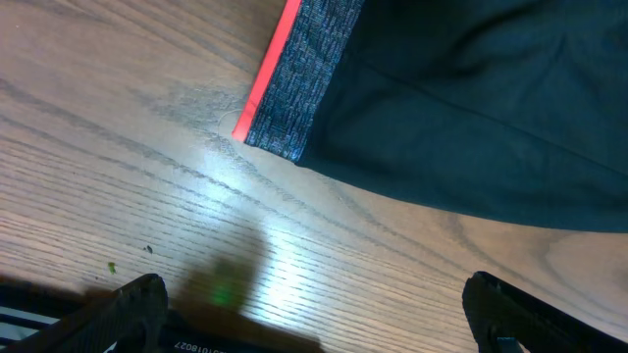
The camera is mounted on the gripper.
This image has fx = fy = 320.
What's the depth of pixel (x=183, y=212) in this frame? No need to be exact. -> 23 cm.
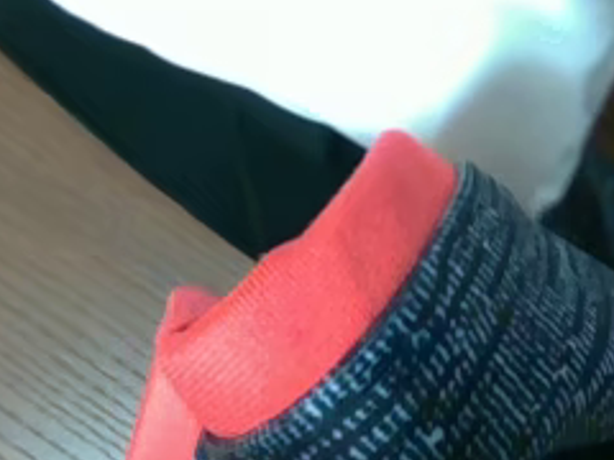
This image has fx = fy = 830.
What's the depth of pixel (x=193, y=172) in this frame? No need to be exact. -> 22 cm.
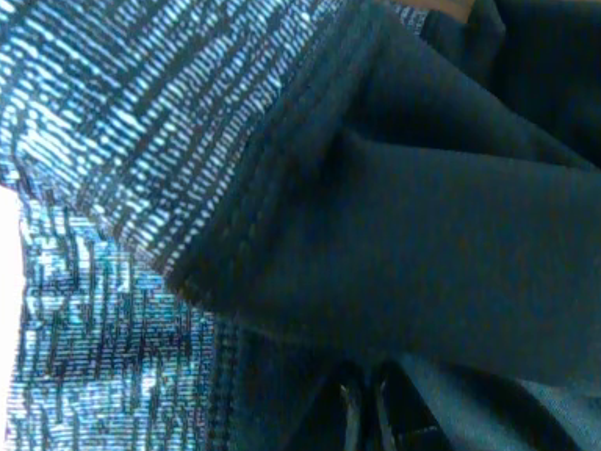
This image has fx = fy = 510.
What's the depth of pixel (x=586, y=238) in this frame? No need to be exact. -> 11 cm.
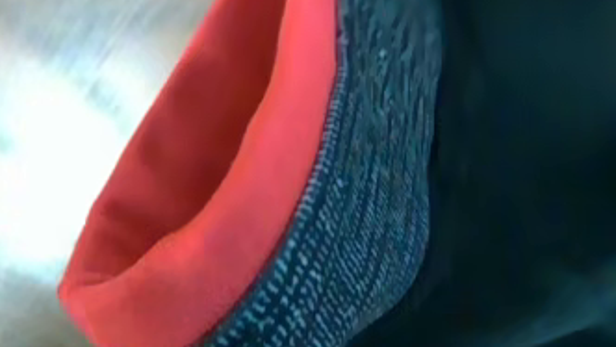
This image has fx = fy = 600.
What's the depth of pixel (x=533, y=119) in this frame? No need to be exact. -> 19 cm.
